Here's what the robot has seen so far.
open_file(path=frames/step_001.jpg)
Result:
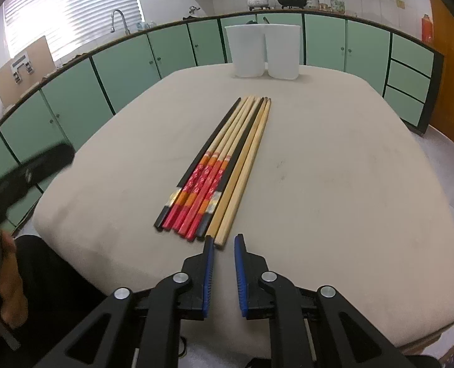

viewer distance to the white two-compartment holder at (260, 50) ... 0.32 meters
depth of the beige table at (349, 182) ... 0.15 meters
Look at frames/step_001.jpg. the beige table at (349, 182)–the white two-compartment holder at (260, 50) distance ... 0.32 meters
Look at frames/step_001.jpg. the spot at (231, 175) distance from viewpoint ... 0.17 meters
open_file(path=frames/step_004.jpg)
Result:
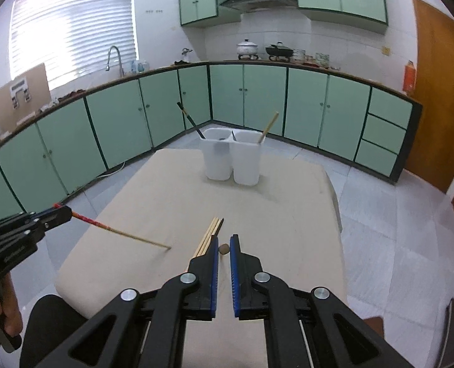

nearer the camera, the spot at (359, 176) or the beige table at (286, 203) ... the beige table at (286, 203)
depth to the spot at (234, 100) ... 1.93 meters
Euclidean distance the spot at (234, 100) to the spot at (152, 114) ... 0.87 meters
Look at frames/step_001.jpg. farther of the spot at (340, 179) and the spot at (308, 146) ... the spot at (308, 146)
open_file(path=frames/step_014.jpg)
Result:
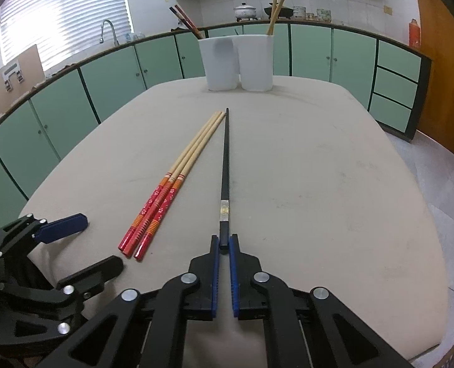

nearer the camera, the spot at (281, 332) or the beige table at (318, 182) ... the spot at (281, 332)
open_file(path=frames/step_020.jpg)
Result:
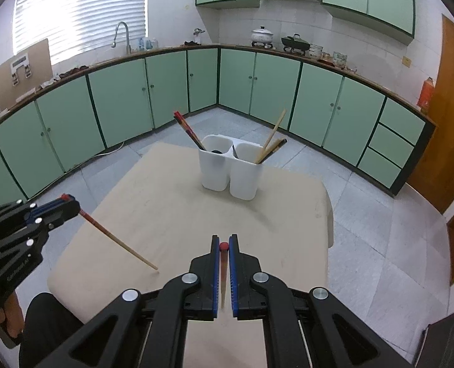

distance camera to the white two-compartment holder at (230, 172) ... 0.44 meters
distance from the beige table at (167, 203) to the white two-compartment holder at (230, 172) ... 0.17 meters
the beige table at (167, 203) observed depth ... 0.45 meters
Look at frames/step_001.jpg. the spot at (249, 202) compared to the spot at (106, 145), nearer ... the spot at (249, 202)
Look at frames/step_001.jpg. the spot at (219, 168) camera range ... 0.18 meters
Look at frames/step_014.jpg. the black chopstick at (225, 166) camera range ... 0.18 meters
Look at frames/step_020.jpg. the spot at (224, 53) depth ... 1.70 meters
